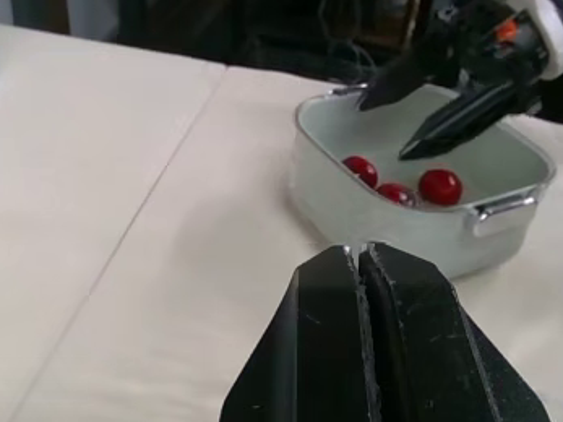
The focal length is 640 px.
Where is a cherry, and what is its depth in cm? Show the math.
Position in the image: (442, 189)
Edges: (419, 187), (461, 187)
Size in pixels = 461 - 419 = 42 px
True size ~ 2.8 cm
Distance = focal length * true size / size in pixels = 640 * 2.8 / 42 = 42.7 cm
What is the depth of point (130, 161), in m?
0.496
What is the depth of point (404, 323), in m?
0.070
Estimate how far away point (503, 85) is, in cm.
34.6
